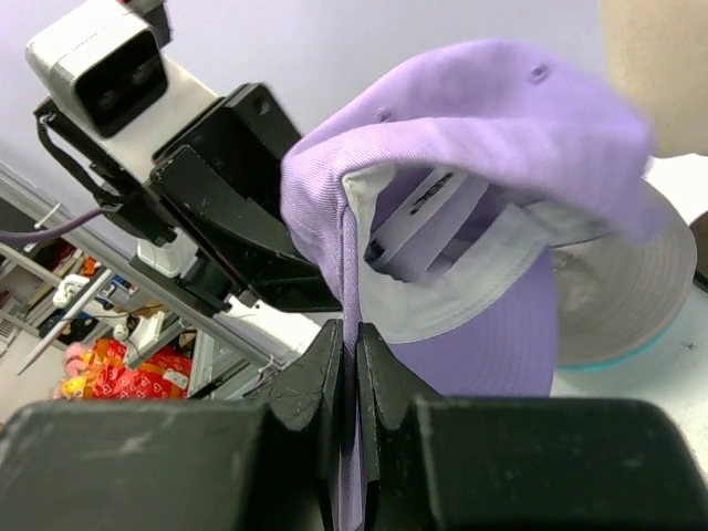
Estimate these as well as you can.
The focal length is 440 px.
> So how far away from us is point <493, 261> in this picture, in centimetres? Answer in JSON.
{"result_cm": 20.5}
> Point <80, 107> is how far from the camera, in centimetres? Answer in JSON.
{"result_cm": 17.7}
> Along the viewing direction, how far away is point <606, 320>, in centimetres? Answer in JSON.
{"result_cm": 44.2}
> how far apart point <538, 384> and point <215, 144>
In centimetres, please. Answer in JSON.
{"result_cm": 18.9}
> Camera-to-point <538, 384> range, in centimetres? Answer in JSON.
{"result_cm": 20.1}
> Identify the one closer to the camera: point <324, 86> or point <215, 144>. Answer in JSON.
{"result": "point <215, 144>"}
